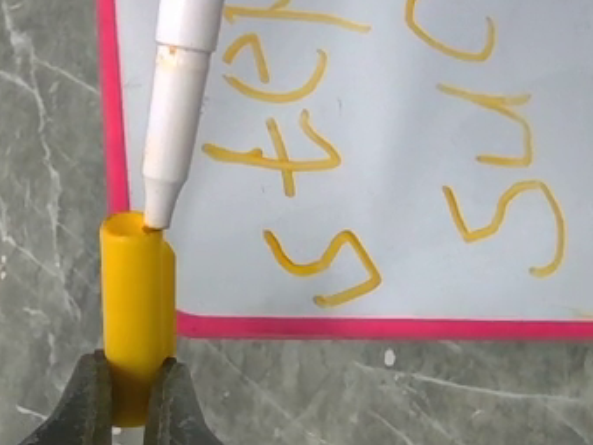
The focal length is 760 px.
(1) Which one's further back, the spot at pixel (312, 421) or the spot at pixel (459, 228)?
Solution: spot at pixel (312, 421)
(2) What's the depth of the spot at pixel (280, 324) in this frame (centimeters)?
Solution: 23.2
(3) When you look at this picture and think about how far things are from the camera, which would you say is nearer, the spot at pixel (560, 2) or the spot at pixel (522, 219)?
Solution: spot at pixel (522, 219)
(4) how far apart the spot at pixel (560, 2) and the spot at pixel (516, 374)
Report lengths in centimeters.
Solution: 16.8
(5) From where the camera is, is the spot at pixel (516, 374) the more distant one compared to the spot at pixel (417, 272)? Write 1 for yes and 0 for no.
Solution: 1
(6) Report the point-to-point distance between the spot at pixel (417, 272) and the spot at pixel (280, 324). Report lengths in centimeters.
Solution: 5.7
